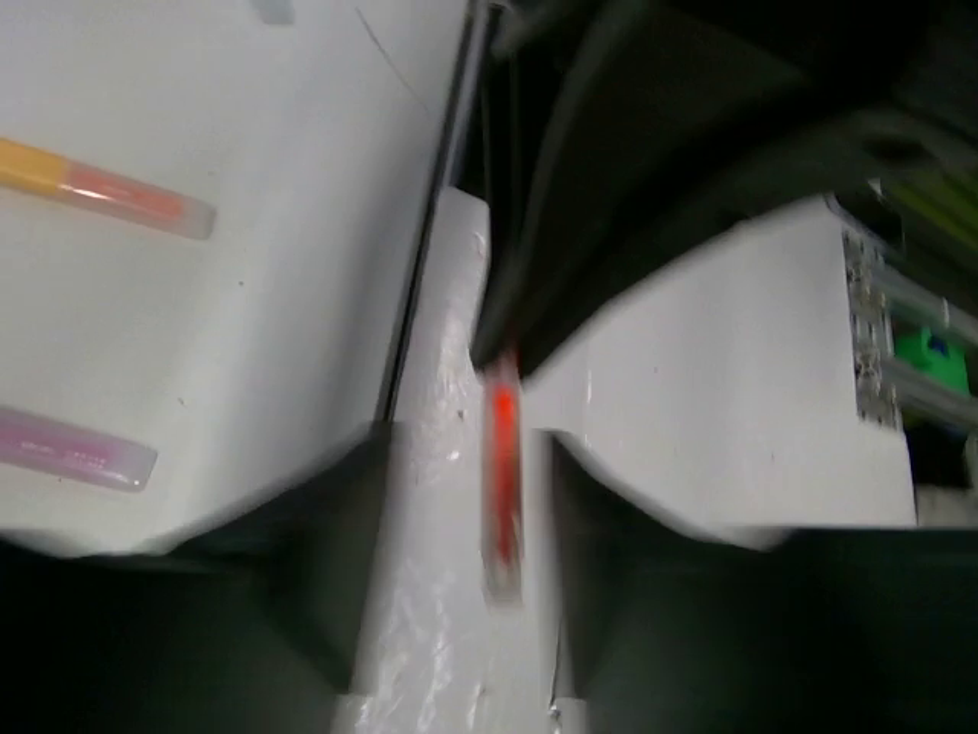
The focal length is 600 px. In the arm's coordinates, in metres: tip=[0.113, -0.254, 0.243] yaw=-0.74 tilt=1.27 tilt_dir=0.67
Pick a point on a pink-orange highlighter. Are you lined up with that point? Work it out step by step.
Pink-orange highlighter: pixel (28, 168)
Spot straight below the gripper: (464, 439)
Error right in the image ≈ -0.159 m
Error up in the image ≈ 0.169 m
Image right, in the arm's axes = (cos(yaw), sin(yaw)) = (cos(-0.74), sin(-0.74)) = (0.738, -0.674)
Image up, in the arm's axes = (-sin(yaw), cos(yaw)) = (0.674, 0.738)
Move = error right × image right + error up × image up = -0.159 × (0.738, -0.674) + 0.169 × (0.674, 0.738) = (-0.003, 0.232) m
New position = tip + move = (0.113, -0.254) + (-0.003, 0.232) = (0.110, -0.022) m
Distance to move = √((-0.003)² + 0.232²) = 0.232 m
Lined up (within 0.02 m)? 0.232 ≥ 0.02, so no
